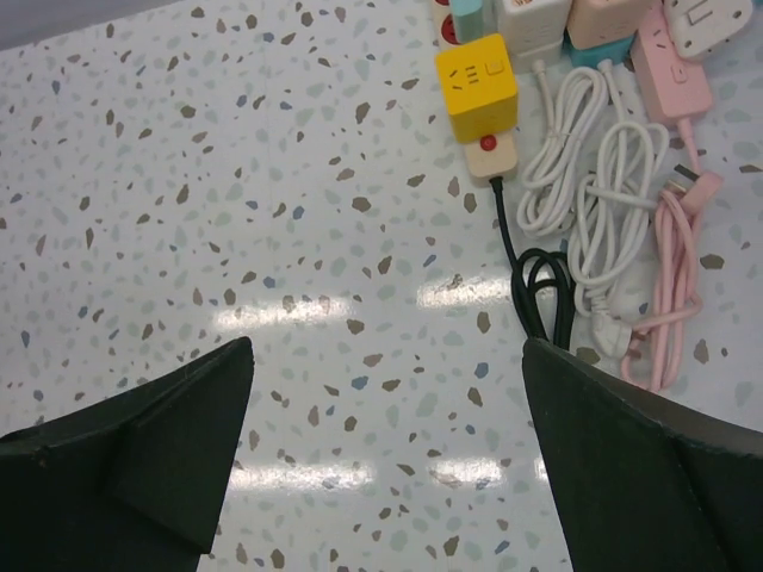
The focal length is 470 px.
Q: After a 23 inches push forward along its pointing axis, is the end effector still shy of the power strip at x=703, y=24?
A: No
Q: What lateral offset do the fingertips have to make up to be aligned with the power strip at x=703, y=24?
A: Right 10.2 inches
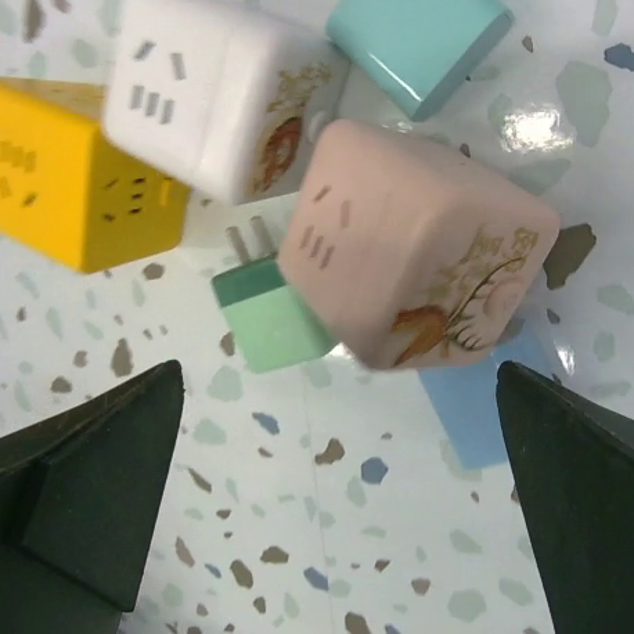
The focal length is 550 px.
Q: After a 3.3 inches push forward along its pointing axis, is the end effector still shy of the green block at x=278, y=332?
A: No
Q: What lateral offset do the fingertips have to make up to be aligned with the teal block at x=417, y=28?
A: Right 0.9 inches
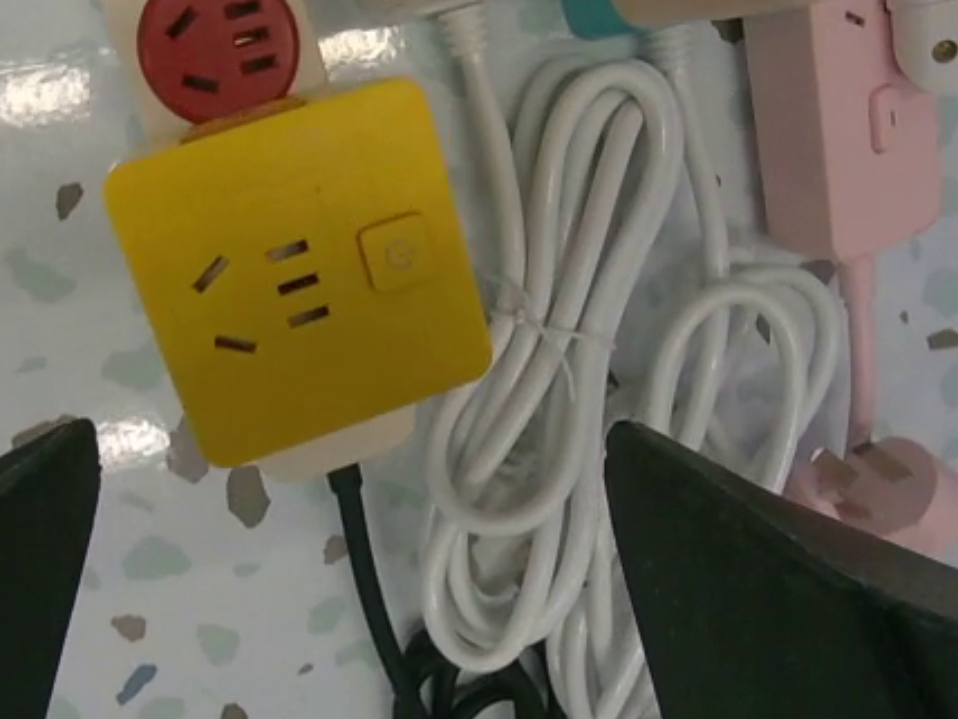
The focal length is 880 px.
Q: After a 2 inches push forward along its pointing axis, is the end effector still shy of the teal plug at x=592, y=12?
A: Yes
Q: What lateral offset do the fingertips have to make up to be aligned with the teal plug at x=592, y=12?
A: Right 2.5 inches
